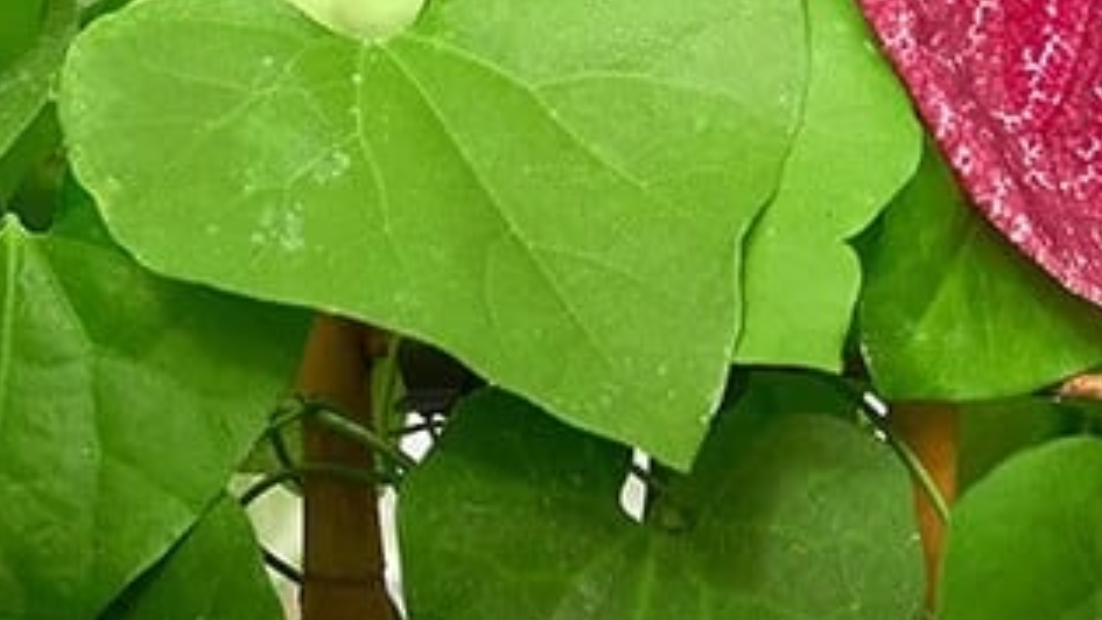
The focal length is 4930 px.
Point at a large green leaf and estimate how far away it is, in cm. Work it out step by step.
Position in the image: (488, 127)
Endpoints: (82, 176), (795, 99)
Apparent size = √((795 − 82)² + (176 − 99)²) = 717 px
Physical size ≈ 9.6 cm
Distance from the camera = focal length × physical size / apparent size = 4930 × 9.6 / 717 = 66.0 cm
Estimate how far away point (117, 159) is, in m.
0.65
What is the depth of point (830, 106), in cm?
67.9
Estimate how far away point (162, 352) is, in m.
0.67
